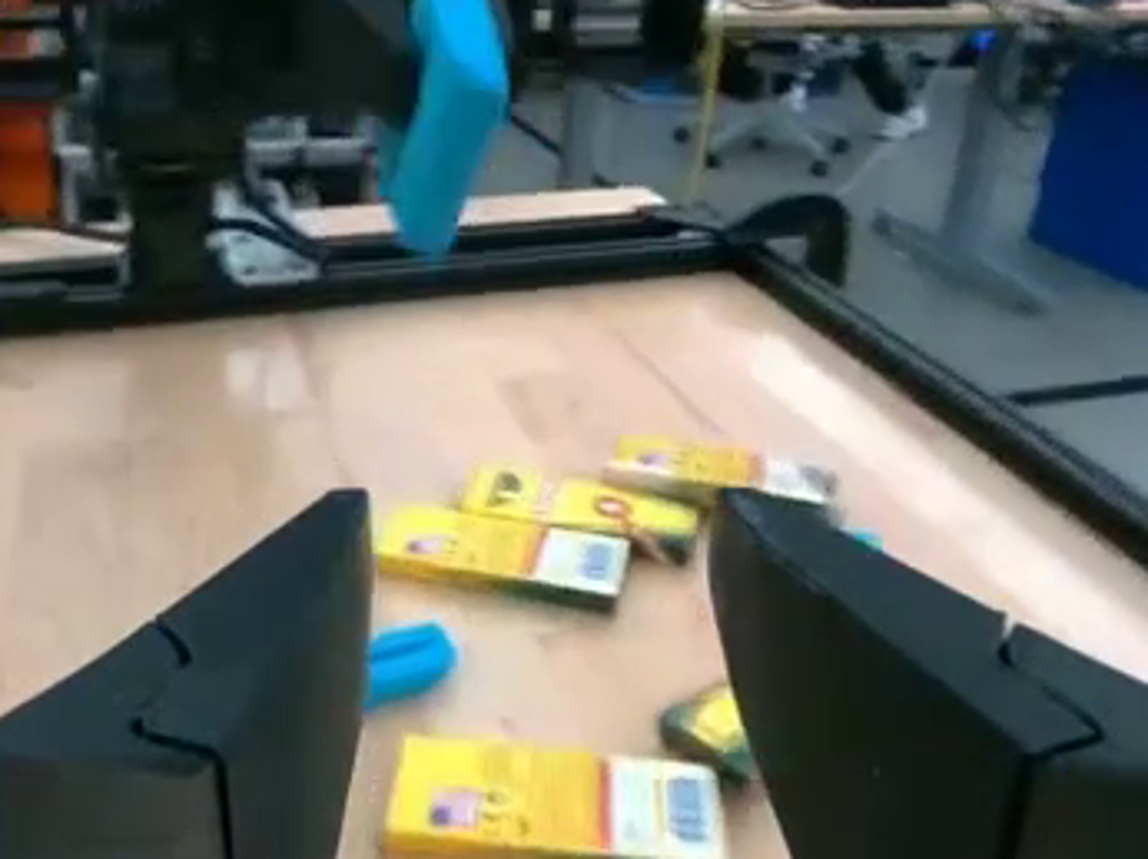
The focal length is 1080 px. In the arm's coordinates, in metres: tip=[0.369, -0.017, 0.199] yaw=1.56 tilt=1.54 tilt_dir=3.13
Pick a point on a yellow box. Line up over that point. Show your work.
Yellow box: pixel (492, 800)
Where the gripper would land: below the picture
Error right in the picture ≈ 0.003 m
Error up in the picture ≈ 0.145 m
Picture right, in the arm's axes = (cos(yaw), sin(yaw)) = (cos(1.56), sin(1.56)) = (0.011, 1.000)
Picture up, in the arm's axes = (-sin(yaw), cos(yaw)) = (-1.000, 0.011)
Move = error right * picture right + error up * picture up = 0.003 * (0.011, 1.000) + 0.145 * (-1.000, 0.011) = (-0.145, 0.005) m
New position = tip + move = (0.369, -0.017) + (-0.145, 0.005) = (0.224, -0.012) m
Distance to move = sqrt((-0.145)^2 + 0.005^2) = 0.145 m
Lined up before the move (within 0.02 m)? 0.145 >= 0.02, so no
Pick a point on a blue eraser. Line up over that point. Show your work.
Blue eraser: pixel (436, 147)
Where the gripper would land: below the picture
Error right in the picture ≈ -0.011 m
Error up in the picture ≈ 0.071 m
Picture right, in the arm's axes = (cos(yaw), sin(yaw)) = (cos(1.56), sin(1.56)) = (0.011, 1.000)
Picture up, in the arm's axes = (-sin(yaw), cos(yaw)) = (-1.000, 0.011)
Move = error right * picture right + error up * picture up = -0.011 * (0.011, 1.000) + 0.071 * (-1.000, 0.011) = (-0.071, -0.010) m
New position = tip + move = (0.369, -0.017) + (-0.071, -0.010) = (0.298, -0.027) m
Distance to move = sqrt((-0.071)^2 + (-0.010)^2) = 0.072 m
Lined up before the move (within 0.02 m)? 0.072 >= 0.02, so no
